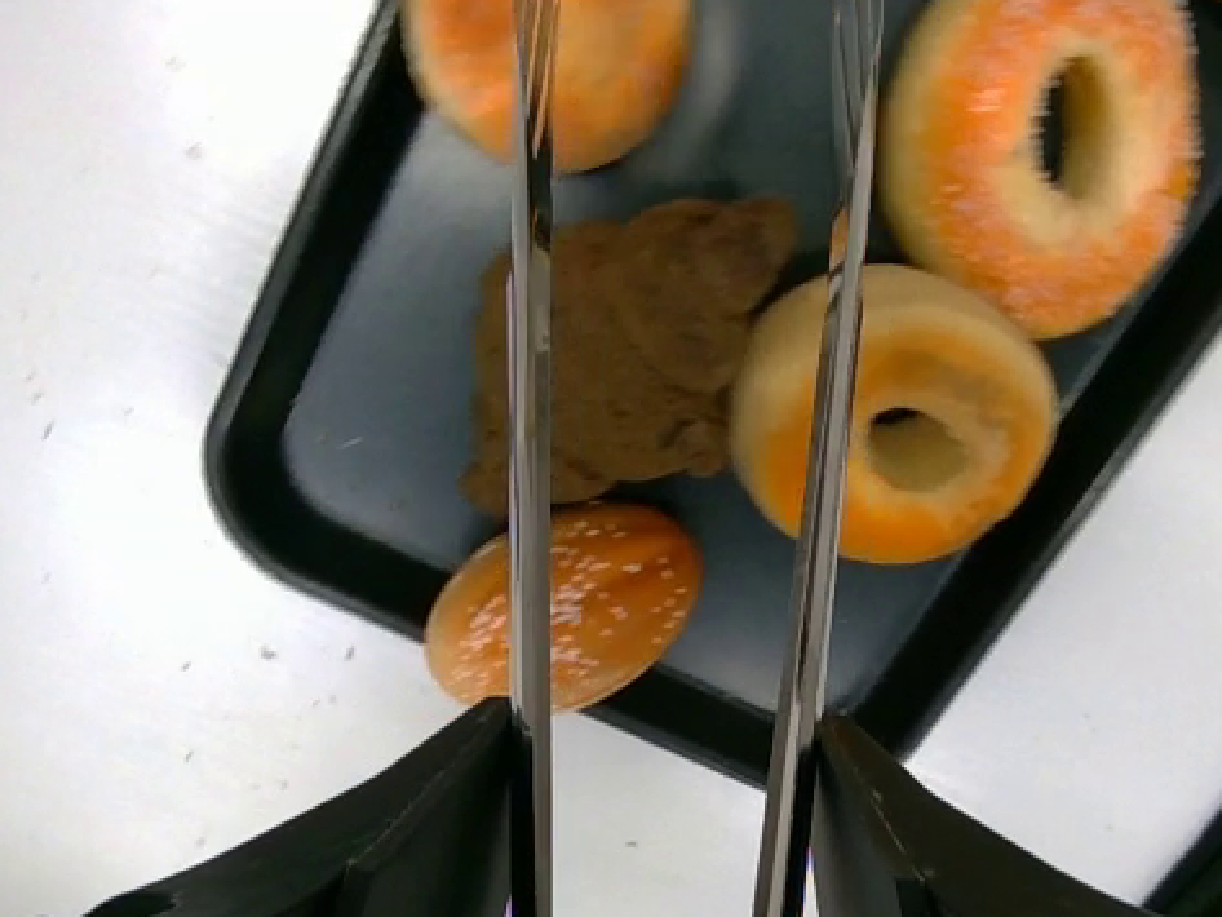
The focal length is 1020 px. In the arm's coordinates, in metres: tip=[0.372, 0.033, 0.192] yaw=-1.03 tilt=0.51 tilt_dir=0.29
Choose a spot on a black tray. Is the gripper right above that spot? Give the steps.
Black tray: pixel (344, 422)
Spot straight below the gripper: (614, 479)
Error right in the picture ≈ -0.077 m
Error up in the picture ≈ 0.009 m
Picture right, in the arm's axes = (cos(yaw), sin(yaw)) = (cos(-1.03), sin(-1.03)) = (0.515, -0.857)
Picture up, in the arm's axes = (-sin(yaw), cos(yaw)) = (0.857, 0.515)
Move = error right * picture right + error up * picture up = -0.077 * (0.515, -0.857) + 0.009 * (0.857, 0.515) = (-0.032, 0.071) m
Target = tip + move = (0.372, 0.033) + (-0.032, 0.071) = (0.340, 0.104) m
Distance to move = sqrt((-0.032)^2 + 0.071^2) = 0.078 m
Lined up (within 0.02 m)? 0.078 >= 0.02, so no
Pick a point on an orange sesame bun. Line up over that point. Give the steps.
Orange sesame bun: pixel (1060, 251)
Spot straight below the gripper: (614, 479)
Error right in the picture ≈ 0.120 m
Error up in the picture ≈ 0.058 m
Picture right, in the arm's axes = (cos(yaw), sin(yaw)) = (cos(-1.03), sin(-1.03)) = (0.515, -0.857)
Picture up, in the arm's axes = (-sin(yaw), cos(yaw)) = (0.857, 0.515)
Move = error right * picture right + error up * picture up = 0.120 * (0.515, -0.857) + 0.058 * (0.857, 0.515) = (0.112, -0.073) m
Target = tip + move = (0.372, 0.033) + (0.112, -0.073) = (0.484, -0.040) m
Distance to move = sqrt(0.112^2 + (-0.073)^2) = 0.134 m
Lined up to begin with (within 0.02 m)? 0.134 >= 0.02, so no
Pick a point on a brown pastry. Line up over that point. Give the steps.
Brown pastry: pixel (660, 290)
Spot straight below the gripper: (614, 479)
Error right in the picture ≈ 0.011 m
Error up in the picture ≈ 0.051 m
Picture right, in the arm's axes = (cos(yaw), sin(yaw)) = (cos(-1.03), sin(-1.03)) = (0.515, -0.857)
Picture up, in the arm's axes = (-sin(yaw), cos(yaw)) = (0.857, 0.515)
Move = error right * picture right + error up * picture up = 0.011 * (0.515, -0.857) + 0.051 * (0.857, 0.515) = (0.049, 0.017) m
Target = tip + move = (0.372, 0.033) + (0.049, 0.017) = (0.421, 0.050) m
Distance to move = sqrt(0.049^2 + 0.017^2) = 0.052 m
Lined up to begin with (within 0.02 m)? 0.052 >= 0.02, so no
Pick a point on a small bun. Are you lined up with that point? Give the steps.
Small bun: pixel (626, 564)
Spot straight below the gripper: (614, 479)
Error right in the picture ≈ 0.003 m
Error up in the picture ≈ -0.025 m
Picture right, in the arm's axes = (cos(yaw), sin(yaw)) = (cos(-1.03), sin(-1.03)) = (0.515, -0.857)
Picture up, in the arm's axes = (-sin(yaw), cos(yaw)) = (0.857, 0.515)
Move = error right * picture right + error up * picture up = 0.003 * (0.515, -0.857) + (-0.025) * (0.857, 0.515) = (-0.020, -0.015) m
Target = tip + move = (0.372, 0.033) + (-0.020, -0.015) = (0.352, 0.018) m
Distance to move = sqrt((-0.020)^2 + (-0.015)^2) = 0.025 m
Lined up (within 0.02 m)? 0.025 >= 0.02, so no
